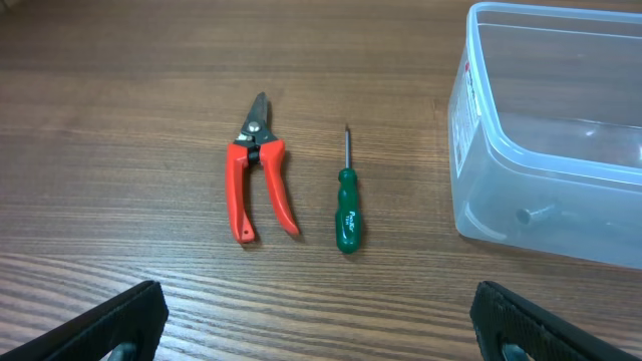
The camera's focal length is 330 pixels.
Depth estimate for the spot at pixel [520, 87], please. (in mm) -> about 308 mm
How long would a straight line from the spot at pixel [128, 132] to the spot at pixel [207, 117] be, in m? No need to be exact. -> about 0.08 m
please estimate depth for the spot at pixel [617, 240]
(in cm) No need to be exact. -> about 20 cm
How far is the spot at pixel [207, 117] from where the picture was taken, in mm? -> about 331 mm
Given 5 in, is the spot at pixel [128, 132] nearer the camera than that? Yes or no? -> no
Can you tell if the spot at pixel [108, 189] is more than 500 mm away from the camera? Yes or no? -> no
